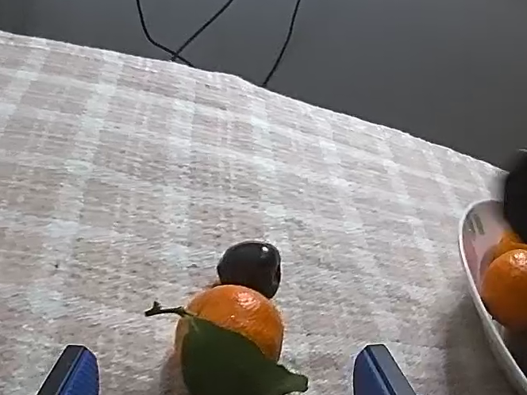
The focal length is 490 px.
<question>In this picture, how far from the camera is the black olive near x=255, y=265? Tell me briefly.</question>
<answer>I'd estimate 191 mm.</answer>
